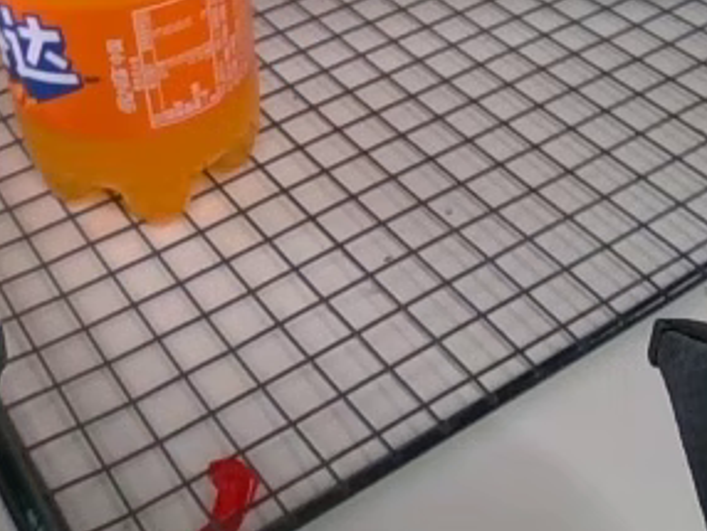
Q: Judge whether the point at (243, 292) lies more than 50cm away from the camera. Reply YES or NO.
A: NO.
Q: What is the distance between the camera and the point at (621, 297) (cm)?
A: I'd estimate 23.3cm.
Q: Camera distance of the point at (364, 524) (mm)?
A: It's about 195mm away.
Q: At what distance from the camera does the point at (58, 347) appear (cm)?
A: Somewhere near 22.4cm.
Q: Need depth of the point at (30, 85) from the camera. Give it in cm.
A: The depth is 21.5cm.
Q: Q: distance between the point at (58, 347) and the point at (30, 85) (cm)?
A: It's about 6.1cm.
